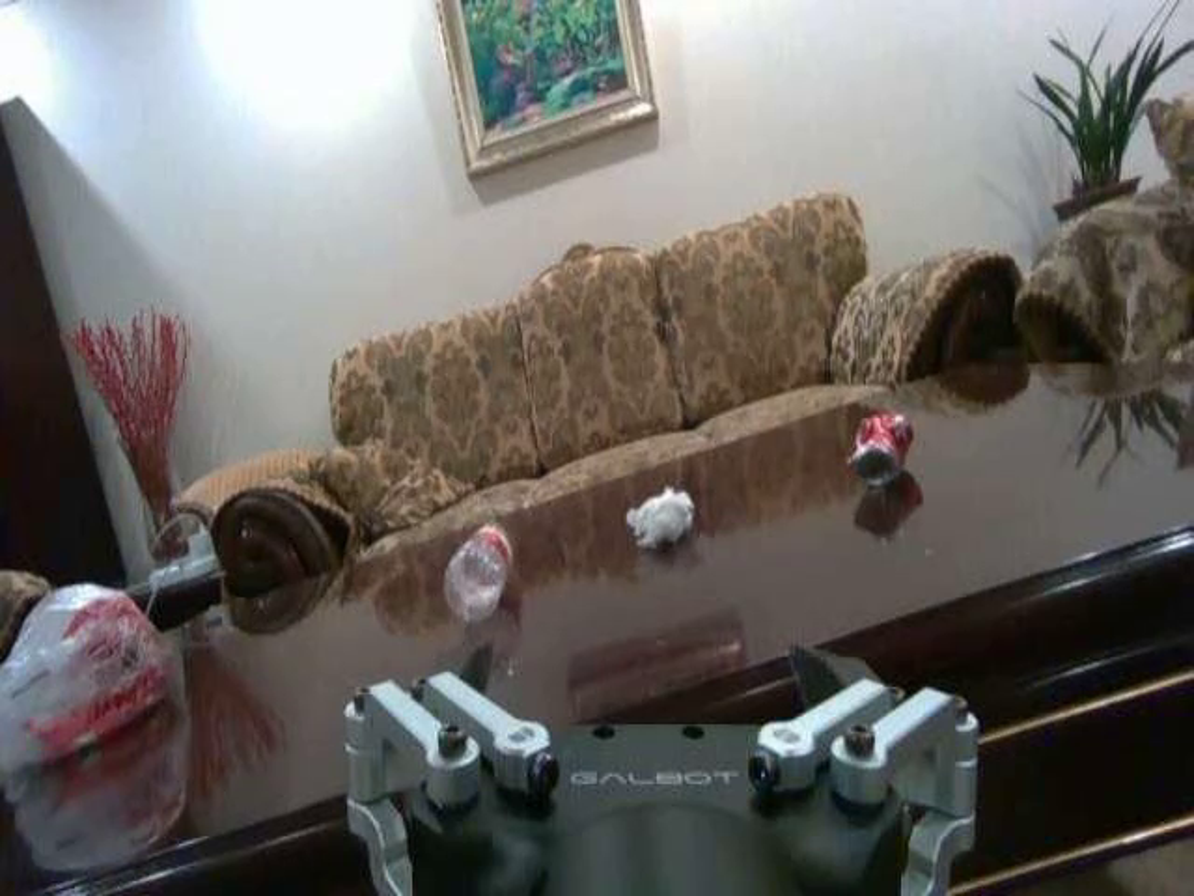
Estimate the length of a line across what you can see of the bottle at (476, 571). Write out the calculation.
True span ≈ 6.2 cm
Edge pixels: (451, 562), (505, 582)
Span in the image = √((505 - 451)² + (582 - 562)²) = 58 px
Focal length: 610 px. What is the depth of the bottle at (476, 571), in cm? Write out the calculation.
Depth = focal length · true span / span in the image = 610 · 6.2 / 58 = 65.2 cm
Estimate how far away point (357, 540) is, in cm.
174.3
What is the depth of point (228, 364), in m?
2.511
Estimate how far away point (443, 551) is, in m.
1.069
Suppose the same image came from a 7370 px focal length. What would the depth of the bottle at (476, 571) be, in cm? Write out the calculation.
Depth = focal length · true span / span in the image = 7370 · 6.2 / 58 = 787.8 cm
